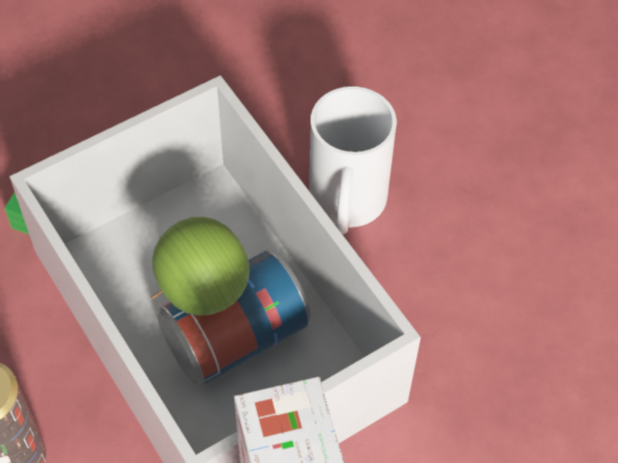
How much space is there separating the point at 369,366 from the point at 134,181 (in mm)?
305

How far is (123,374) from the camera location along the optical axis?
0.966m

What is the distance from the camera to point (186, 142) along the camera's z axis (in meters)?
1.100

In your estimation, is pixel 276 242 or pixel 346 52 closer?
pixel 276 242

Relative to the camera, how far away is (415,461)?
101.0 centimetres

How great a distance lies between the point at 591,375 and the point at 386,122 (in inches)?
11.06

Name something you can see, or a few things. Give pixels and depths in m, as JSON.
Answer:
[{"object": "can", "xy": [238, 324], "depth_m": 0.996}]

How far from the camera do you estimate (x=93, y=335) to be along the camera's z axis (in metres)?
1.019

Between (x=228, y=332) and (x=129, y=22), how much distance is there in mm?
412

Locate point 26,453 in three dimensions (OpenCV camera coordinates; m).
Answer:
(-0.219, 0.173, 0.954)

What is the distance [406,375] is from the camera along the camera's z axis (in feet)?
3.231

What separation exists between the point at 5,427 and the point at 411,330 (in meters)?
0.311

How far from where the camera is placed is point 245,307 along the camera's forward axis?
0.999 m

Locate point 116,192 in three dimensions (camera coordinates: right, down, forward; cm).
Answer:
(-17.2, -3.5, 109.7)

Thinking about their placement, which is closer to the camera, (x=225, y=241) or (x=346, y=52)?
(x=225, y=241)

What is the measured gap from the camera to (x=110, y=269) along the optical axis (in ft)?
3.605

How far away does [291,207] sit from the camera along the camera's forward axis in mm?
1039

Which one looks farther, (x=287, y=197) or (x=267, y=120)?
(x=267, y=120)
